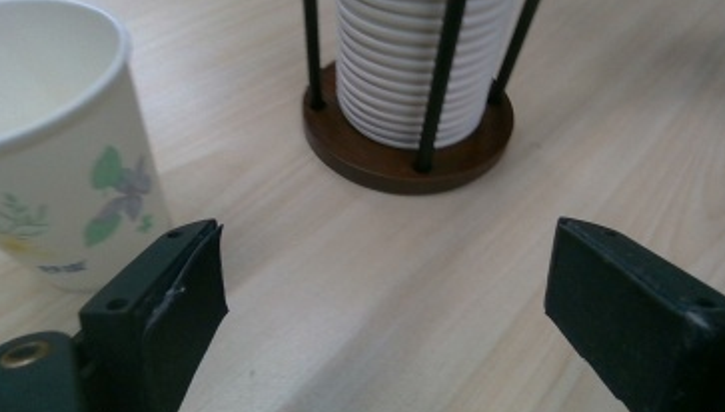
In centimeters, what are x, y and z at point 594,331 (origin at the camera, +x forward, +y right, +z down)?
(8.1, 4.3, 2.3)

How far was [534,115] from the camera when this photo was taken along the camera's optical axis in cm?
24.3

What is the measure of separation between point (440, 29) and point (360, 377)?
12.5 centimetres

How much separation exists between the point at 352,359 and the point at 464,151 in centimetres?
10.7

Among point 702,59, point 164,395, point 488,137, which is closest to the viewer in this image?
point 164,395

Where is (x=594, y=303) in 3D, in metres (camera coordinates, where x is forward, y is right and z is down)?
(0.081, 0.043, 0.018)

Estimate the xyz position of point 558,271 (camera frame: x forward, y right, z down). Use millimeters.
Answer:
(93, 41, 14)

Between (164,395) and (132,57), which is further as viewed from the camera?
(132,57)

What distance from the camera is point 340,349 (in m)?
0.15

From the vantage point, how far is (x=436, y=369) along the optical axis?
5.93 inches

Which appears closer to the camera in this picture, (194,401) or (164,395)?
(164,395)

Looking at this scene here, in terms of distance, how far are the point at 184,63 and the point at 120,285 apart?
0.22 m

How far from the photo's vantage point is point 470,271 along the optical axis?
0.18m

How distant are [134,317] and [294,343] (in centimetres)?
9.7

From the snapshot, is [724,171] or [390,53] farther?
[724,171]

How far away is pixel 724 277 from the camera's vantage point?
7.21 inches

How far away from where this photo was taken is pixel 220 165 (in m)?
0.20

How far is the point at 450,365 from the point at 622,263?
89 mm

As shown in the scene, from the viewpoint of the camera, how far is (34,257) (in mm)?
131

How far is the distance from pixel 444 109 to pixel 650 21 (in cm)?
23.5

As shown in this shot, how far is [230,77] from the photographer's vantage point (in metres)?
0.25

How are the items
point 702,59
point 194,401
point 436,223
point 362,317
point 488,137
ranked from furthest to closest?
point 702,59
point 488,137
point 436,223
point 362,317
point 194,401

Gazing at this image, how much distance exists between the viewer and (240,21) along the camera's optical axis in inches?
11.29
